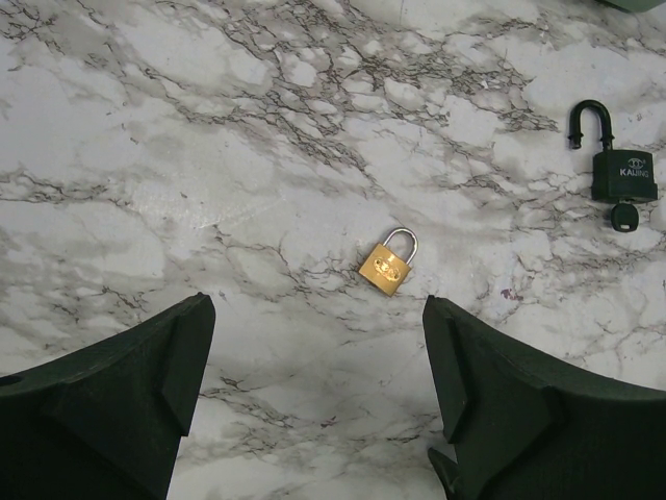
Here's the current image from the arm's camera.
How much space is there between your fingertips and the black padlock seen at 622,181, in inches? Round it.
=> 15 in
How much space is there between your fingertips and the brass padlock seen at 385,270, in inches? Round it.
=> 8 in
